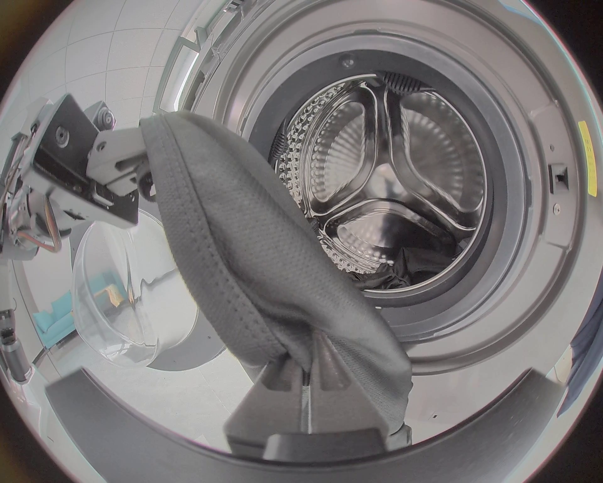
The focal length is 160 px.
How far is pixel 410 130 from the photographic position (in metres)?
0.278

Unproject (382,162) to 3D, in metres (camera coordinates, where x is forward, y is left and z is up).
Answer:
(0.331, -0.184, 0.182)

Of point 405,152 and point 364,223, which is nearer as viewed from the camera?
point 405,152

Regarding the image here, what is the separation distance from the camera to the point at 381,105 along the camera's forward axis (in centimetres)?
29.2

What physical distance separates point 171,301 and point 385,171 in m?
0.507

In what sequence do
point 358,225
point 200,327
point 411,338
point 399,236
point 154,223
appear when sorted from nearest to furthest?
point 411,338, point 154,223, point 200,327, point 399,236, point 358,225

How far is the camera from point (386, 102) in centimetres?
28.2

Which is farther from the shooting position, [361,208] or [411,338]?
[361,208]

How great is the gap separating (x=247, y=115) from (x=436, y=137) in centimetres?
37.8

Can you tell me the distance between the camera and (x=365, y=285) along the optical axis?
253 millimetres

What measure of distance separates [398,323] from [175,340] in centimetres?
38.4

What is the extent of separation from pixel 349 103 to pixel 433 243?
0.413m

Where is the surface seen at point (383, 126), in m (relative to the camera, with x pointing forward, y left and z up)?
(0.305, -0.187, 0.263)

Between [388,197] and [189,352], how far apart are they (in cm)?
57.1

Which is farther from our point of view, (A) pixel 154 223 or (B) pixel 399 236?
(B) pixel 399 236

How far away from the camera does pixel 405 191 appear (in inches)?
13.06

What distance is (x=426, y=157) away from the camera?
0.282 metres

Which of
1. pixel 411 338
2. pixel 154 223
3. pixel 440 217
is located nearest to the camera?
pixel 411 338

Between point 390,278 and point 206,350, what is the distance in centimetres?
38.4

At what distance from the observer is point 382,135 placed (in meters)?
0.311

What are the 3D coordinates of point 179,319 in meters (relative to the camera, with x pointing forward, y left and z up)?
(0.236, 0.225, -0.143)

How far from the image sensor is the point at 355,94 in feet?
1.017

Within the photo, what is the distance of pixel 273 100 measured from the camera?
0.465 feet
